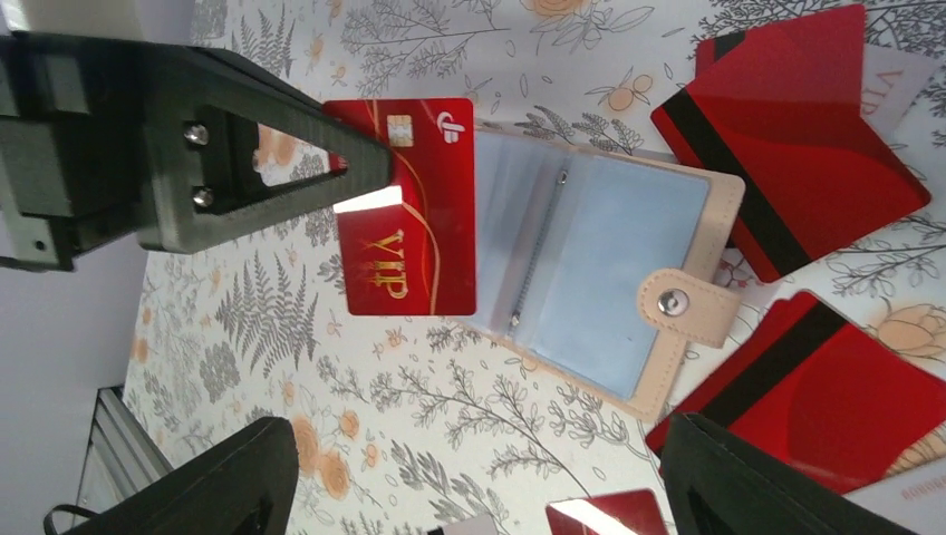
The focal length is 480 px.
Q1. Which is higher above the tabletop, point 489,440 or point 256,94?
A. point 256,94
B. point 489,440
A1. A. point 256,94

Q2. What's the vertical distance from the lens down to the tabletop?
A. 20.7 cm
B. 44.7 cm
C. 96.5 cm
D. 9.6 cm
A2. A. 20.7 cm

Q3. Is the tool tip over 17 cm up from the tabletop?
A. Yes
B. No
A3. B. No

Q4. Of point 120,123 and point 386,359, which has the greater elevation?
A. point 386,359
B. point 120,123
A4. B. point 120,123

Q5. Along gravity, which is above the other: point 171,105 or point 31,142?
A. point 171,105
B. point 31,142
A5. B. point 31,142

